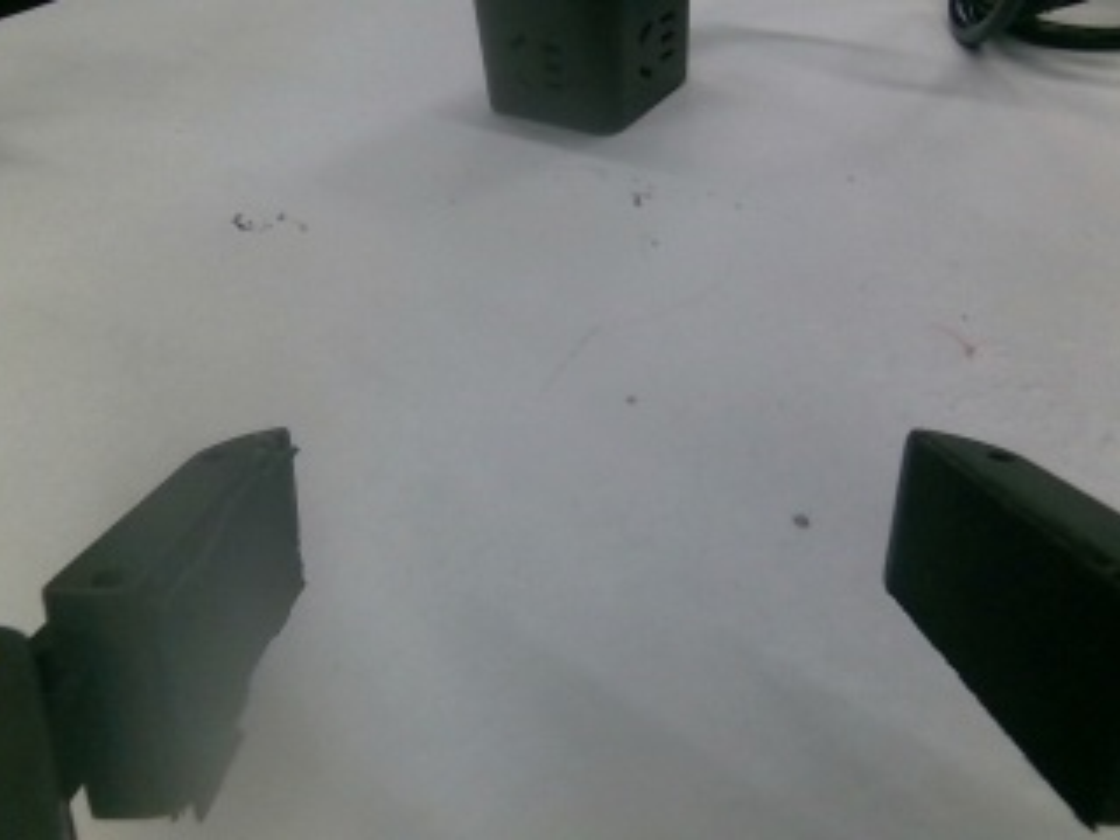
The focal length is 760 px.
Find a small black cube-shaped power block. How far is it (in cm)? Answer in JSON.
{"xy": [582, 57], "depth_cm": 24.6}
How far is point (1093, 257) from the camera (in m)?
0.188
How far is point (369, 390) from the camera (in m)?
0.186
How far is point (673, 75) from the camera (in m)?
0.275
